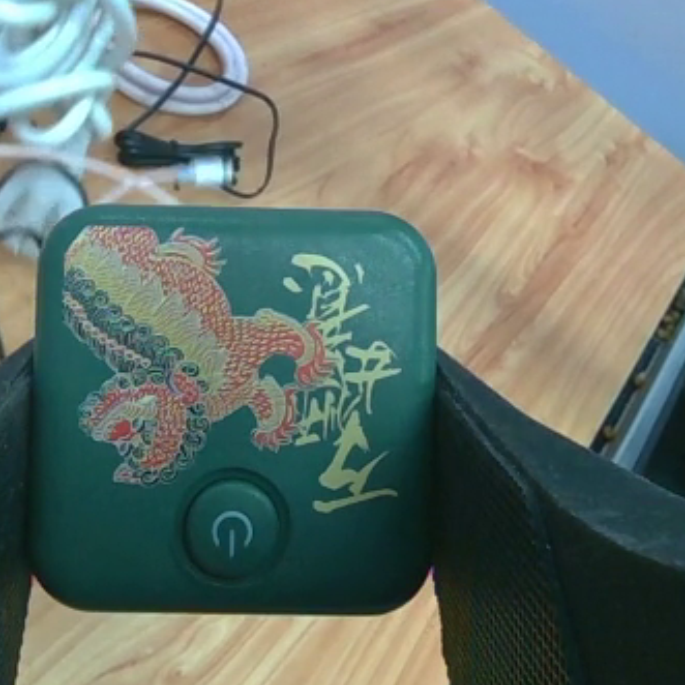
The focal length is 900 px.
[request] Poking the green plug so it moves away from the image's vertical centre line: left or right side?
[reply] right
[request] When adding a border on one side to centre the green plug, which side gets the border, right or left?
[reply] left
